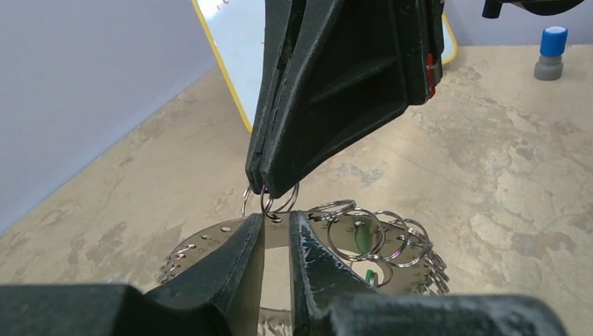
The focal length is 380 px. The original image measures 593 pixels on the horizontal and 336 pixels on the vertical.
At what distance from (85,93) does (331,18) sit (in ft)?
2.051

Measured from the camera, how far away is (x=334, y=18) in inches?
5.32

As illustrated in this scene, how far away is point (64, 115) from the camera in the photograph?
2.000 ft

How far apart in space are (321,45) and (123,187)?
0.481 metres

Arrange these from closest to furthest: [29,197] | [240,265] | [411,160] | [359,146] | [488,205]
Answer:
[240,265] → [488,205] → [411,160] → [359,146] → [29,197]

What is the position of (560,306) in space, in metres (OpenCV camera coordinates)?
(0.195, 0.102, 0.279)

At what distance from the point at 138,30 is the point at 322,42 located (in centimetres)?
67.3

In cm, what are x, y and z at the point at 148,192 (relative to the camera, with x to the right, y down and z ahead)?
(-20.1, 3.3, 51.4)

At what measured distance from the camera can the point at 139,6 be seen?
0.690m

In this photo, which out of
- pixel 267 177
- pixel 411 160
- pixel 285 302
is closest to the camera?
pixel 267 177

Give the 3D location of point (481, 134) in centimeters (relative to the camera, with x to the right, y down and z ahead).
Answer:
(22.0, -4.0, 44.8)

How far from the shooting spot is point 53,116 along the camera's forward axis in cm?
59.4

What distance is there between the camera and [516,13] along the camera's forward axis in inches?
23.14

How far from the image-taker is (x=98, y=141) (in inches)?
26.12

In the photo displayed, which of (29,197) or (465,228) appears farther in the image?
(29,197)

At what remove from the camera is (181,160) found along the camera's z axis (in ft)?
1.835

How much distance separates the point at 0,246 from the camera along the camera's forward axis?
1.630 feet

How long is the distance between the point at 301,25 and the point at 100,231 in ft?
1.429

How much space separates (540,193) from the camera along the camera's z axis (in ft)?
1.189

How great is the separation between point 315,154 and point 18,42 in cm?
59.3

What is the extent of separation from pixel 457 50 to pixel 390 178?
0.330 metres

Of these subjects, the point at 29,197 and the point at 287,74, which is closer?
the point at 287,74

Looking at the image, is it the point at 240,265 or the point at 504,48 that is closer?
the point at 240,265
